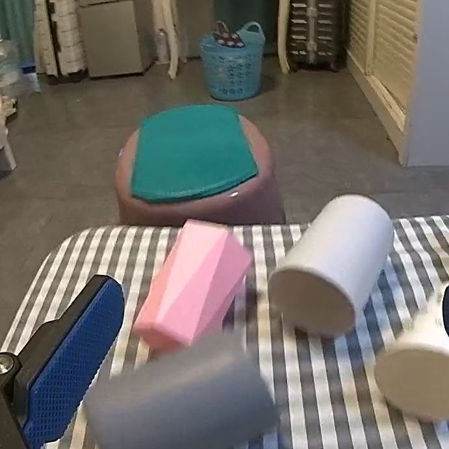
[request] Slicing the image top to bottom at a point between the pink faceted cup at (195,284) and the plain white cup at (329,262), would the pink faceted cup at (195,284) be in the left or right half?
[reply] left
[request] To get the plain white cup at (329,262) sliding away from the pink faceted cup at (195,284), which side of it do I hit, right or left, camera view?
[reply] left
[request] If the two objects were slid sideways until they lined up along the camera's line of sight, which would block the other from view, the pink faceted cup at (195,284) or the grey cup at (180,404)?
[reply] the grey cup
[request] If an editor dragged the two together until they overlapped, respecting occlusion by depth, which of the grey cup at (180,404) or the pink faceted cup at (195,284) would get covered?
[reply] the pink faceted cup
